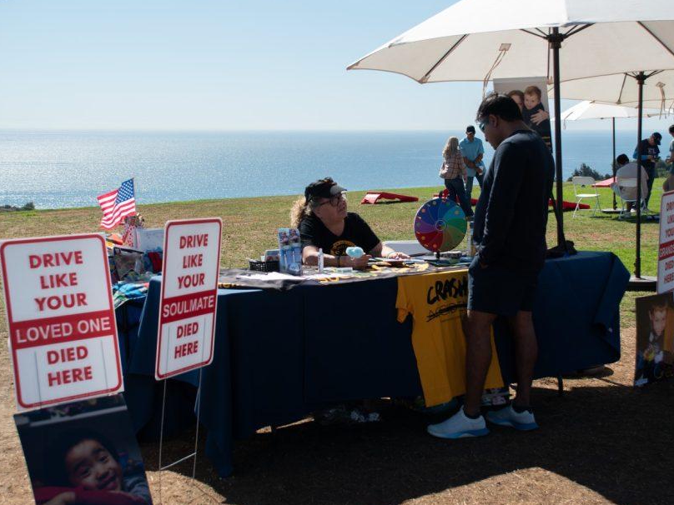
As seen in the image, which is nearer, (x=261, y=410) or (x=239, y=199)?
(x=261, y=410)

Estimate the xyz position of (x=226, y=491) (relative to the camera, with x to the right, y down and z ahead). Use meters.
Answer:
(-0.54, 1.17, 3.69)

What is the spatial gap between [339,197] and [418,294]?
1.08 meters

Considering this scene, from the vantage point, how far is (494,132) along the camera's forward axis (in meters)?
4.12

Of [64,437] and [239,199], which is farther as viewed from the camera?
[239,199]

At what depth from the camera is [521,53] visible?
20.9ft

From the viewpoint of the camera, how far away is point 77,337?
2.93 m

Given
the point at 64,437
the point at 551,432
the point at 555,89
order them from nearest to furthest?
the point at 64,437, the point at 551,432, the point at 555,89

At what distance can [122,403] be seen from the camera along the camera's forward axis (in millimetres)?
2912

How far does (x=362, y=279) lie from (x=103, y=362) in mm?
1581

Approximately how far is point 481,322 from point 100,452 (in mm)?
2184

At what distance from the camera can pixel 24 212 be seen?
67.3ft

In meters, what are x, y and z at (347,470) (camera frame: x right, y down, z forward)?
(0.06, 1.14, 3.89)

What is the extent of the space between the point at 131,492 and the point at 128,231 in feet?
7.97

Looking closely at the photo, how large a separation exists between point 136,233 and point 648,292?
5454mm

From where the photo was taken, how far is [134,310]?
4.34 meters

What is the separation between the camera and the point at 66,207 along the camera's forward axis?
21.9m

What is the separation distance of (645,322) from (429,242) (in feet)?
5.23

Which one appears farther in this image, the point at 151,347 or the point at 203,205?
the point at 203,205

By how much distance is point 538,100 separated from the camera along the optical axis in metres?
5.45

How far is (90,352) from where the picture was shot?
297 cm

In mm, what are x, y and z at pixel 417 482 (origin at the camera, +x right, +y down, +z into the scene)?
(405, 1154, 3722)

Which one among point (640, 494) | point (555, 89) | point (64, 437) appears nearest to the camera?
point (64, 437)
